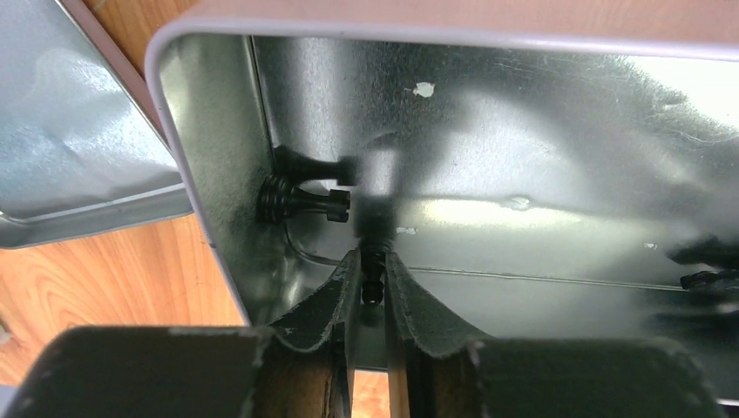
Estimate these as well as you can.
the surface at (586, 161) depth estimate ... 11.8 cm
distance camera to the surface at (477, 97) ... 10.5 cm
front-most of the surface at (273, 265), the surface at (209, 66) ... The surface at (209, 66)
